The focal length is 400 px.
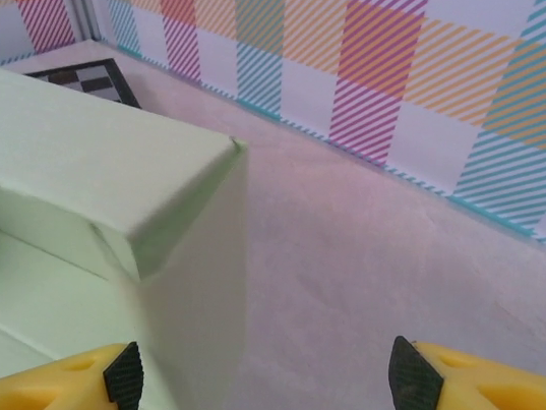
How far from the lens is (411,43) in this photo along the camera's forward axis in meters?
0.41

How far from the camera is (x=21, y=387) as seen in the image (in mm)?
68

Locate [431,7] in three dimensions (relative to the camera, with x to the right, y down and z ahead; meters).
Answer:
(0.150, -0.187, 0.385)

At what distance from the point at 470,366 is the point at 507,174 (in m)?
0.40

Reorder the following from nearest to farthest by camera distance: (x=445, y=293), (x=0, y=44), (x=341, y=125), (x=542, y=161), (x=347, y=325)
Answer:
(x=347, y=325) < (x=445, y=293) < (x=542, y=161) < (x=341, y=125) < (x=0, y=44)

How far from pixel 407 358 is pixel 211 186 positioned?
0.182 feet

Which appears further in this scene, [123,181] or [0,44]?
[0,44]

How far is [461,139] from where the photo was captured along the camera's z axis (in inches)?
16.86

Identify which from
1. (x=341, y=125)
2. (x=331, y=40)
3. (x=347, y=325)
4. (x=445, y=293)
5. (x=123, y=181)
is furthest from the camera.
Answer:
(x=341, y=125)

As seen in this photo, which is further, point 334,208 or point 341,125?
point 341,125

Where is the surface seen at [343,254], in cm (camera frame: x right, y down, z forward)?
(6.7, 4.8, 38.3)

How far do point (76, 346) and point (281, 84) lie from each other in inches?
18.39

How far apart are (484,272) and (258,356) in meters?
0.22

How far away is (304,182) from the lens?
46.3 centimetres

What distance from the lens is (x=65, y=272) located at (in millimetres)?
185

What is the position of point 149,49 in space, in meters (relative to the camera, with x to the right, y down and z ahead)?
(-0.226, -0.285, 0.729)

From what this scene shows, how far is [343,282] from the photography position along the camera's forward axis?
359 millimetres

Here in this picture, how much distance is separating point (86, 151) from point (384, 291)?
0.31 metres

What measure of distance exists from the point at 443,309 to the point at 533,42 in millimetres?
240

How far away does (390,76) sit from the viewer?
446mm

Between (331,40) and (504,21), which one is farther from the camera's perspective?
(331,40)

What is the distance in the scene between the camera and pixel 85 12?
2.611ft

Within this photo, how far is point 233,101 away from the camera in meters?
0.64
